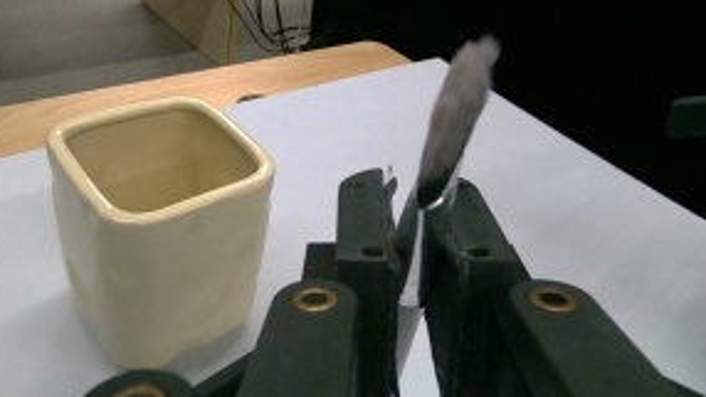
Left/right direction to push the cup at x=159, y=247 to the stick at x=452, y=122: right.
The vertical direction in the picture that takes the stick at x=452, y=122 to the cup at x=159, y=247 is down.
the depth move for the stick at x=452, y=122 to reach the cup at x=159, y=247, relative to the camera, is farther
